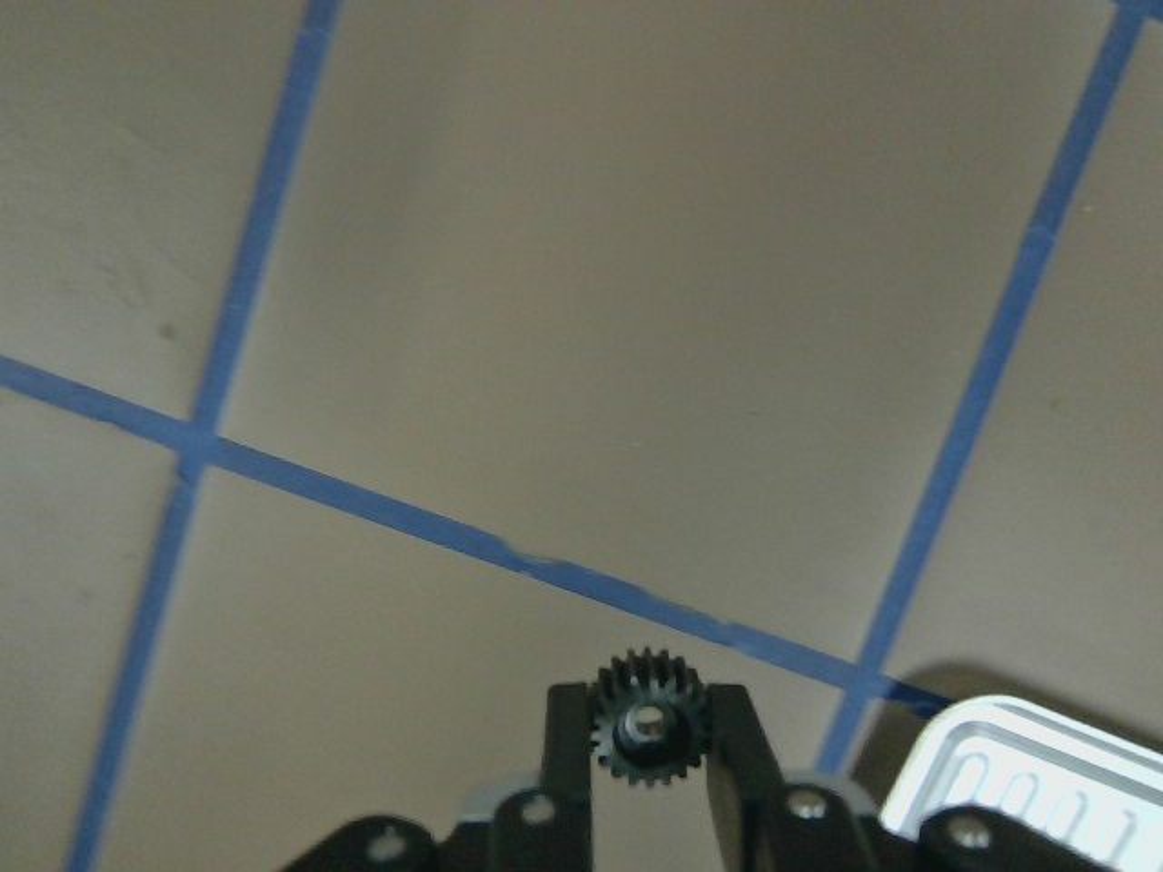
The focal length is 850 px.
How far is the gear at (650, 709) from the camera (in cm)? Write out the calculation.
Actual size: about 2.2 cm
Edge pixels: (648, 649), (653, 783)
Apparent size = sqrt((653 - 648)^2 + (783 - 649)^2) = 134 px
Depth = focal length * actual size / apparent size = 850 * 2.2 / 134 = 14.0 cm
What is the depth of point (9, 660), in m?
0.291
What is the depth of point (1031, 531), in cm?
28.6
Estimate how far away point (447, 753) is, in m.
0.297
